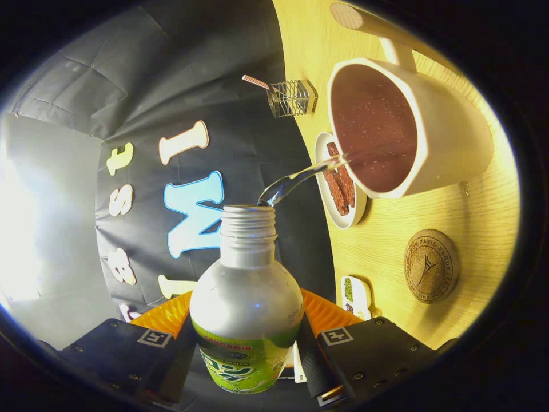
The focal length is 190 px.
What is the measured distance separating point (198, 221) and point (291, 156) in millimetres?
439

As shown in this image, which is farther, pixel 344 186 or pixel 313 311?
pixel 344 186

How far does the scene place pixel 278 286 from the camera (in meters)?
0.09

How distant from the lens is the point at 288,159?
65.2 cm

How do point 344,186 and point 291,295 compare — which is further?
point 344,186

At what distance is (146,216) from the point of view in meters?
0.72

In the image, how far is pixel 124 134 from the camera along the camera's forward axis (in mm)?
826

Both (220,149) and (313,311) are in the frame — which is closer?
(313,311)

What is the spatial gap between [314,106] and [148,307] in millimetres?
1142

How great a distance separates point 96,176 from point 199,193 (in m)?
1.02

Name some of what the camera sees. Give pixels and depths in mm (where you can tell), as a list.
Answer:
- light wooden tabletop (390,252): 201 mm
- small wire rack (292,98)
- red-and-white checked strip (255,82)
- small white dish (355,296): 279 mm
- round wooden-ended handle (347,16)
- white plate (340,189): 328 mm

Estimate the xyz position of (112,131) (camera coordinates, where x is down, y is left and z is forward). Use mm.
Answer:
(-597, 1037, 799)

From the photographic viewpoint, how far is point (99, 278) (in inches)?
30.45

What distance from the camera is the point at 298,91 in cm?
34.7

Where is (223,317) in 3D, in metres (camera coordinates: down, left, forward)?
(0.060, 0.022, 0.070)

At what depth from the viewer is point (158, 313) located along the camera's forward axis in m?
0.08

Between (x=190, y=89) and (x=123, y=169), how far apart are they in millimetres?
645

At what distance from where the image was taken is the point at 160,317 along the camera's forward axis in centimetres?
7.3
